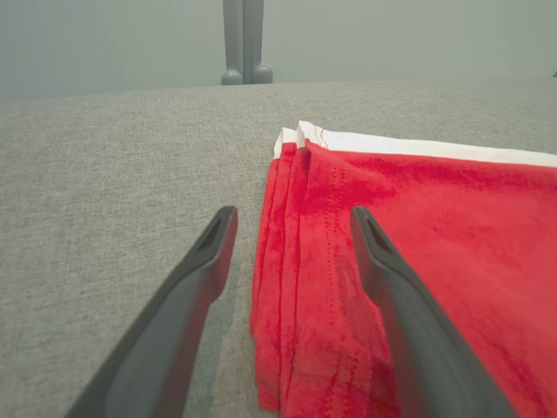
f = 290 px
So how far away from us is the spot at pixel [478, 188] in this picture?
Measured from the camera, the spot at pixel [478, 188] is 14.9 cm away.
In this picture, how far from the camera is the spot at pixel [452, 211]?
The spot at pixel [452, 211] is at a depth of 14.0 cm.
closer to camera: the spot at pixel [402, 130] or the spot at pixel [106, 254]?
Comparing how far the spot at pixel [402, 130] and the spot at pixel [106, 254] are from the camera, the nearer is the spot at pixel [106, 254].
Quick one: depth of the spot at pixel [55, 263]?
The depth of the spot at pixel [55, 263] is 12.0 cm.
